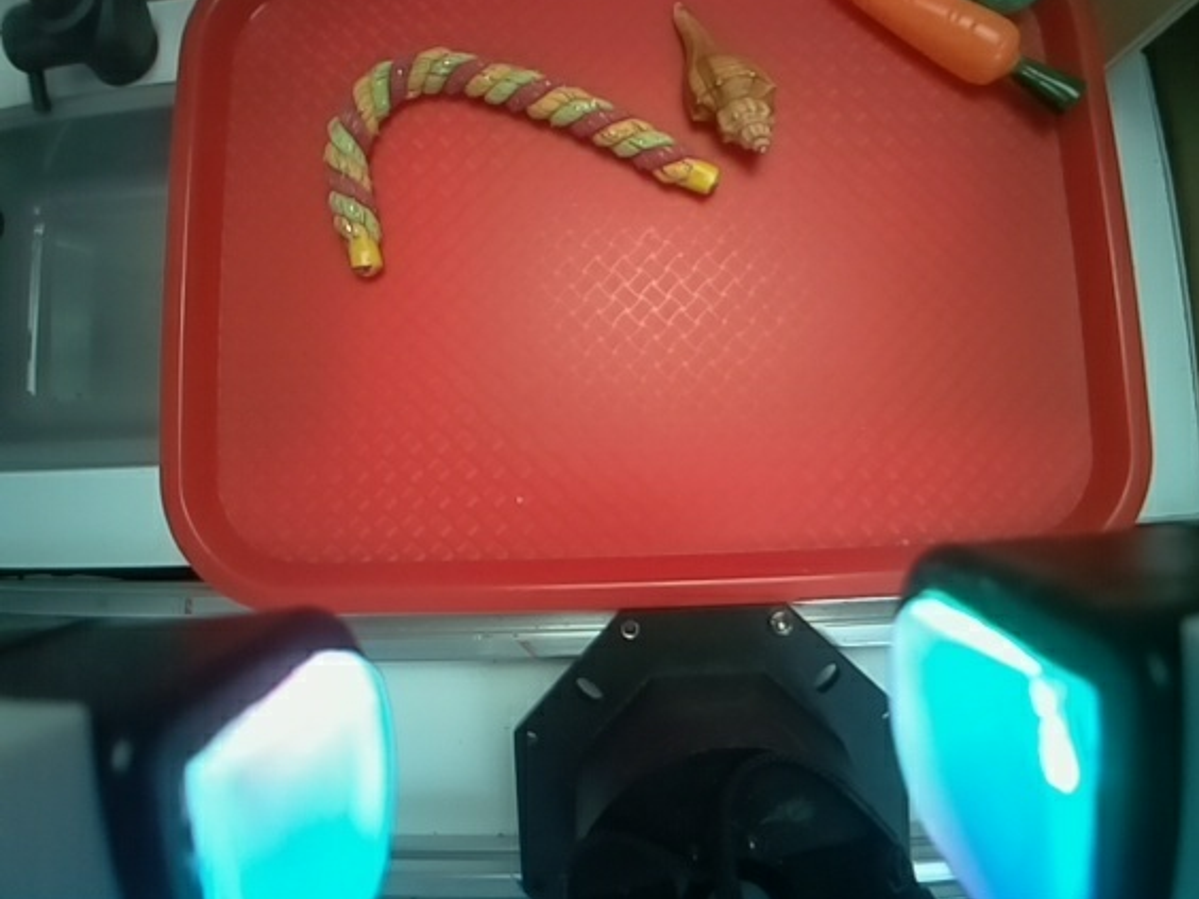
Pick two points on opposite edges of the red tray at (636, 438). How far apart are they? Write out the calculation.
Actual size ≈ 40.2 cm
Opposite edges: (166, 270), (1126, 247)
Size in the image = √((1126 - 166)² + (270 - 247)²) = 960 px
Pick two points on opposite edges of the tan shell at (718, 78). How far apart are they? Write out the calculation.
Actual size ≈ 2.8 cm
Opposite edges: (691, 111), (738, 56)
Size in the image = √((738 - 691)² + (111 - 56)²) = 72 px
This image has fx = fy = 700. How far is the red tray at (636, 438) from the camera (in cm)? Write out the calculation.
Distance = focal length × actual size / size in the image = 700 × 40.2 / 960 = 29.3 cm
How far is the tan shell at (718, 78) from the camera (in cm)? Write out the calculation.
Distance = focal length × actual size / size in the image = 700 × 2.8 / 72 = 27.2 cm
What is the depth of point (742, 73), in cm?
28.1
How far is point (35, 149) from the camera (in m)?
0.298
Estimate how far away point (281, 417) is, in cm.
28.6
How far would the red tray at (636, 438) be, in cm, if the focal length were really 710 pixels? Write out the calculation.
Distance = focal length × actual size / size in the image = 710 × 40.2 / 960 = 29.7 cm
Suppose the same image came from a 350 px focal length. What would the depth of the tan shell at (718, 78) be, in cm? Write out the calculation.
Distance = focal length × actual size / size in the image = 350 × 2.8 / 72 = 13.6 cm
